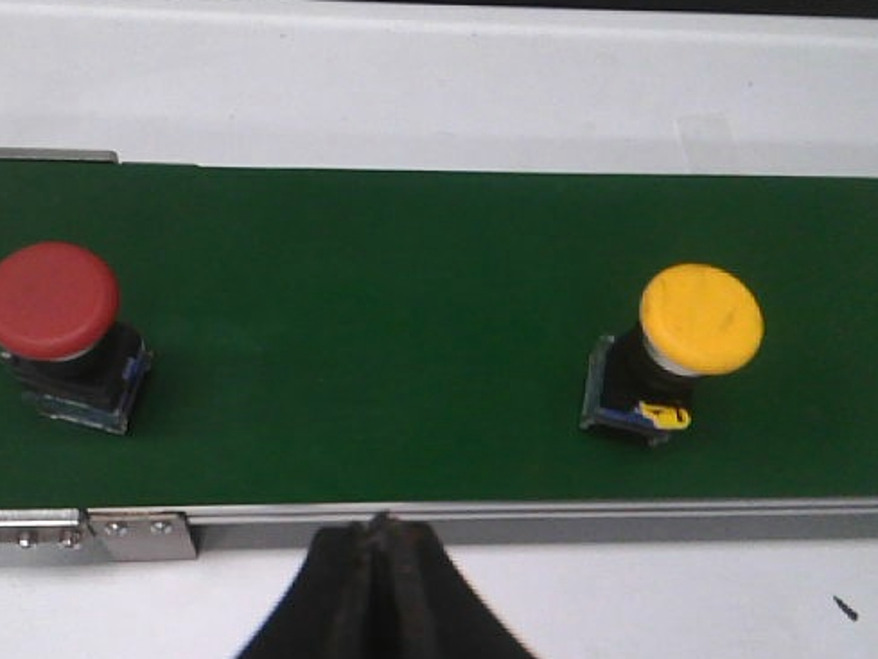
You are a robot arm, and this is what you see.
(1) Which side of the yellow button at (699, 315) needs a block so the red button at (52, 291) can't slide sideways into it, right or left, from the camera's view?
Solution: left
(2) To slide the yellow button at (699, 315) away from the red button at (52, 291), which way should I push it, left or right, from the camera's view?
Solution: right
